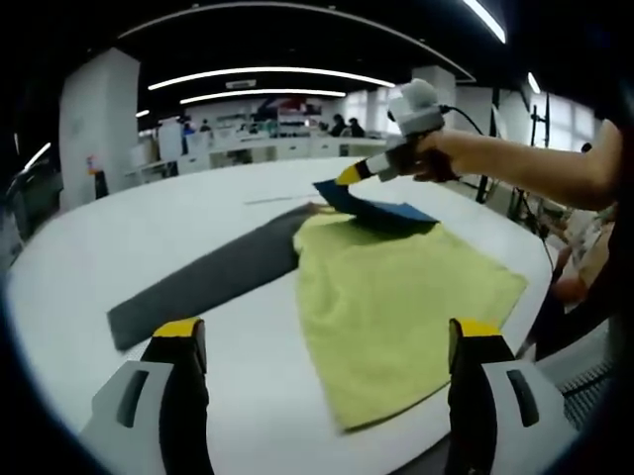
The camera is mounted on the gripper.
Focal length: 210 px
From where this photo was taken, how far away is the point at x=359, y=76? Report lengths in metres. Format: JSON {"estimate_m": 4.34}
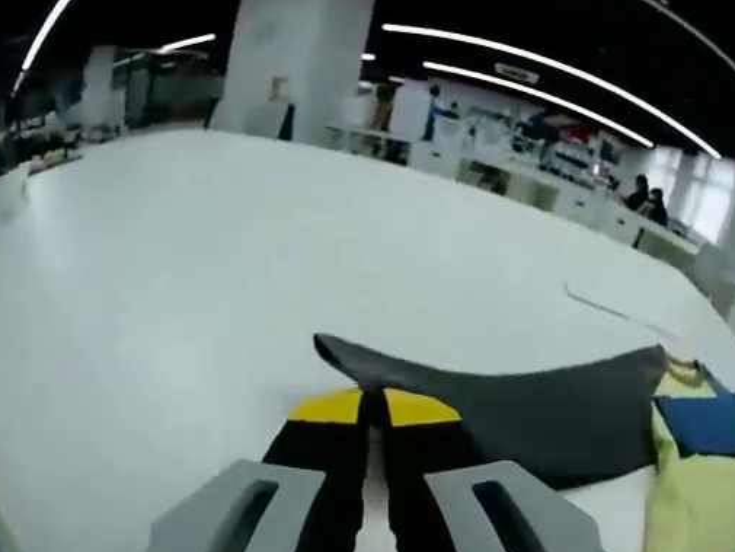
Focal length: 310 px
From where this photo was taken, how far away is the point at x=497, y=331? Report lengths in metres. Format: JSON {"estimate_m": 0.30}
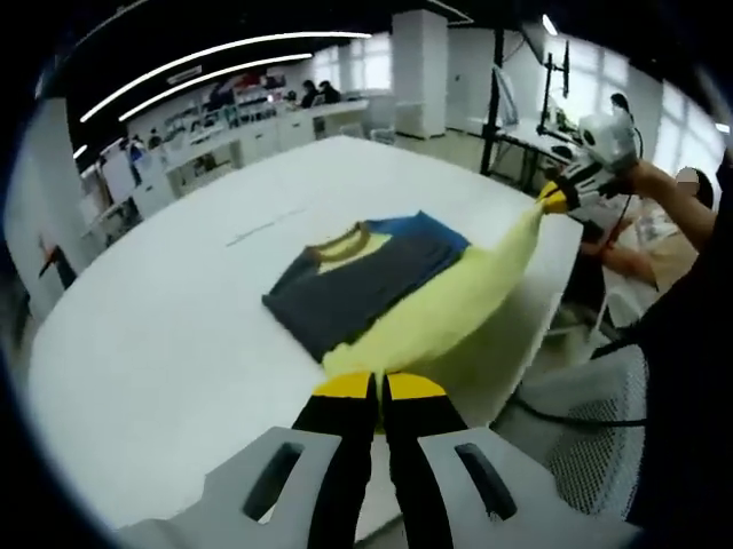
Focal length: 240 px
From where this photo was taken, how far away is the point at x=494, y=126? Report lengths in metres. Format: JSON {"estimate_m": 0.73}
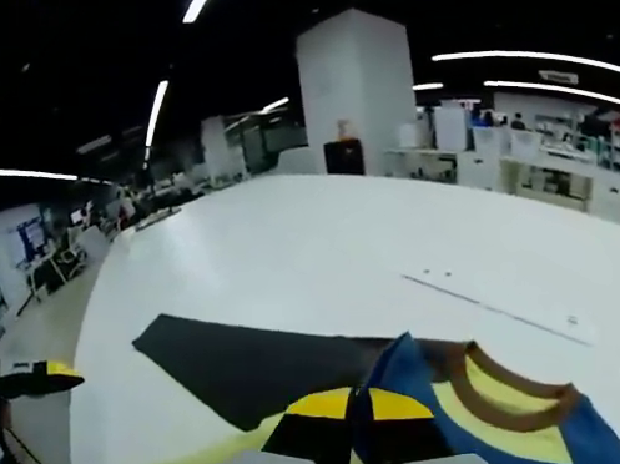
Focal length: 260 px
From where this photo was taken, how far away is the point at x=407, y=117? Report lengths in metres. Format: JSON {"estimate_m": 2.82}
